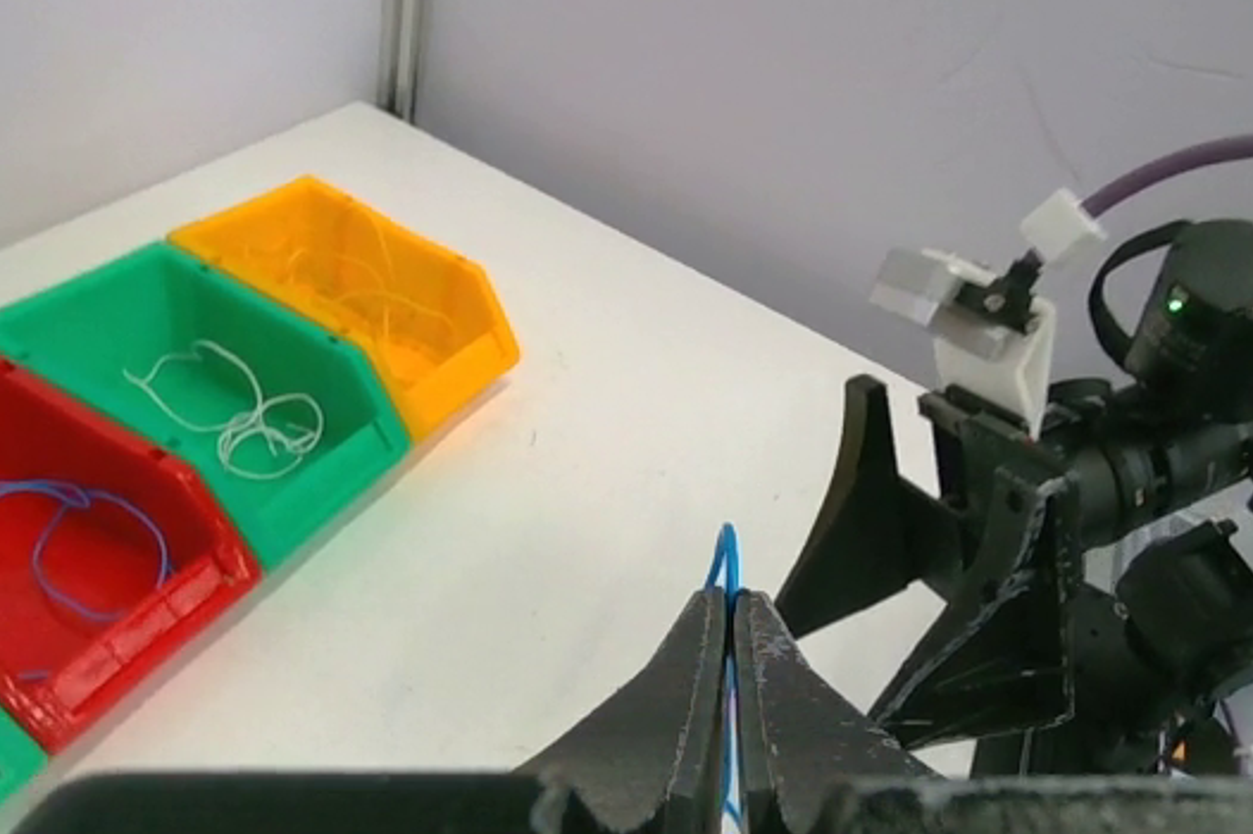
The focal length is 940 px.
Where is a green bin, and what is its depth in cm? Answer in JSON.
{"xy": [329, 477], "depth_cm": 50.6}
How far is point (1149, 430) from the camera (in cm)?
33.9
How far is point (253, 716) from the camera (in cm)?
44.6
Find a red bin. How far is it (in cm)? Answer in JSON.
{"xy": [139, 620], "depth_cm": 41.1}
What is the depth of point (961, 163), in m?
0.758
